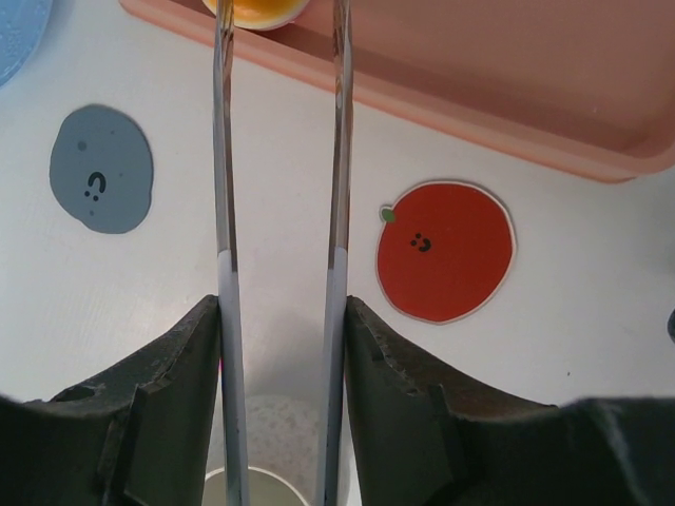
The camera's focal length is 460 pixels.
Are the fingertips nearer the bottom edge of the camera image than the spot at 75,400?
No.
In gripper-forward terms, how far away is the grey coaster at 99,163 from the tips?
About 6.6 inches.
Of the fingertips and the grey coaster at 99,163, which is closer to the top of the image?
The grey coaster at 99,163.
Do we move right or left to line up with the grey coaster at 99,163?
Left.
